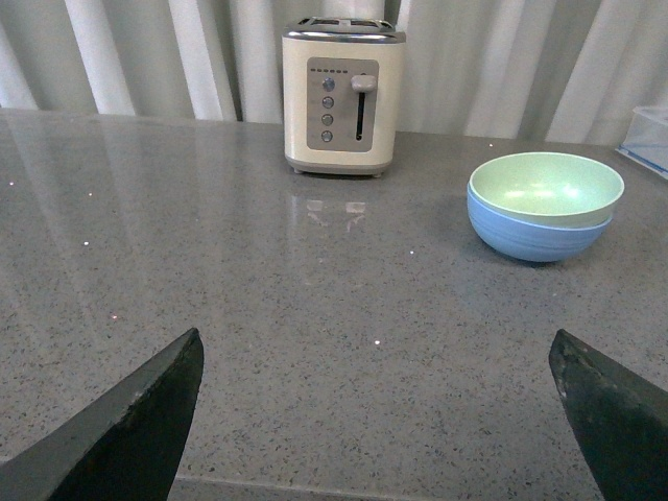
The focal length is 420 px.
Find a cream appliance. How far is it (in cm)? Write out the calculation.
Location: (341, 63)
Endpoints: (284, 94), (398, 97)
Size in pixels = √((398 − 284)² + (97 − 94)²) = 114 px
True size ≈ 14.4 cm
Depth = focal length × true size ÷ size in pixels = 420 × 14.4 ÷ 114 = 53.1 cm
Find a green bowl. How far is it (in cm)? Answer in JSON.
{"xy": [559, 190], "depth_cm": 44.3}
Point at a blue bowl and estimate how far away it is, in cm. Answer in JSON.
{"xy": [518, 239], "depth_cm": 38.2}
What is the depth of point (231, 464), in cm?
22.4
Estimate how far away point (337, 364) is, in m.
0.292
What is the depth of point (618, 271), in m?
0.409
